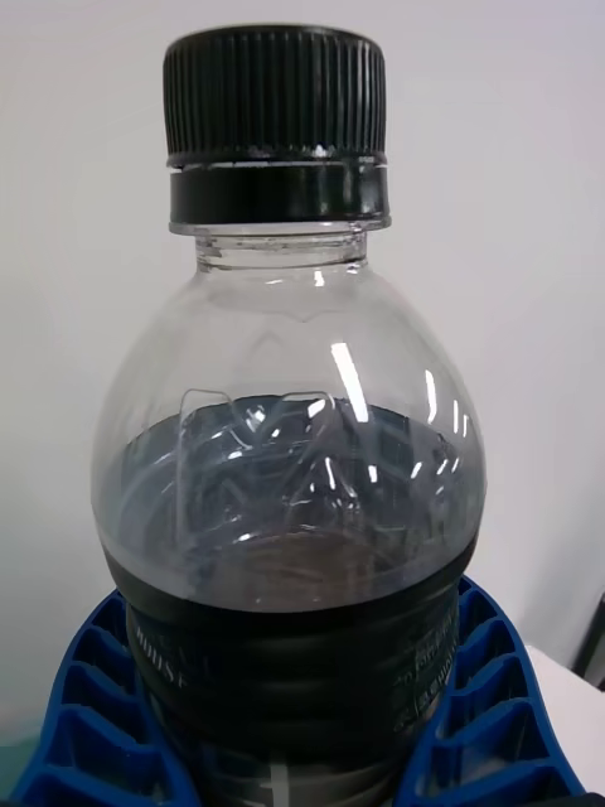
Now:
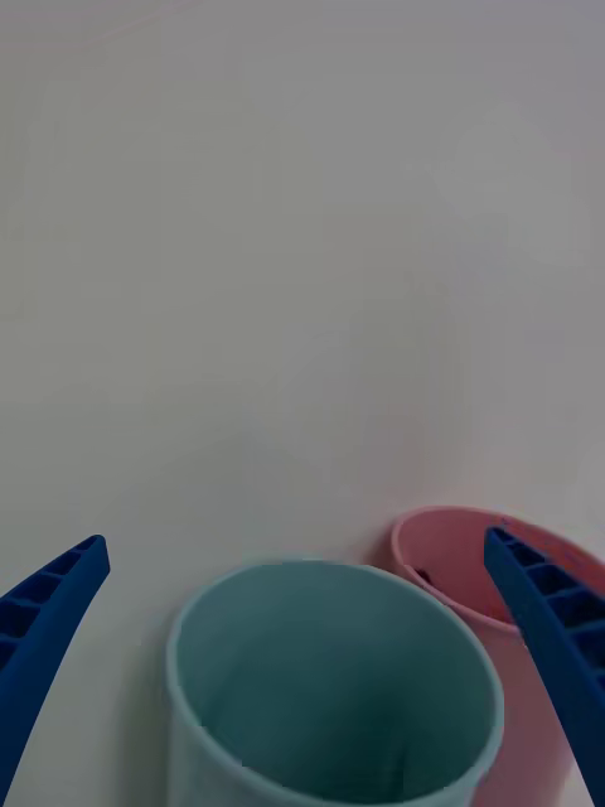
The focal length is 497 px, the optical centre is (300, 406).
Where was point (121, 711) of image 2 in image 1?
out of view
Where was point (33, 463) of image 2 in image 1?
out of view
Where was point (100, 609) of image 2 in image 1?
out of view
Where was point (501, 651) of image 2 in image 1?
out of view
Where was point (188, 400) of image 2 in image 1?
out of view
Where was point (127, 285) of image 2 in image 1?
out of view
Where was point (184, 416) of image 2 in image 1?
out of view
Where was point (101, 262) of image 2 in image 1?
out of view
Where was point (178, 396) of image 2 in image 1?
out of view
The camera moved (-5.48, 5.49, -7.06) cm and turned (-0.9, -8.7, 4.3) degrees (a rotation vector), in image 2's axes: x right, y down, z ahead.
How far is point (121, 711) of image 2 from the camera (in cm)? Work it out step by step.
Match in image 1: out of view, so can't triangulate
Depth ≈ 30.1 cm
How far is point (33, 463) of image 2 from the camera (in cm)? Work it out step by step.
Match in image 1: out of view, so can't triangulate
Depth ≈ 23.4 cm
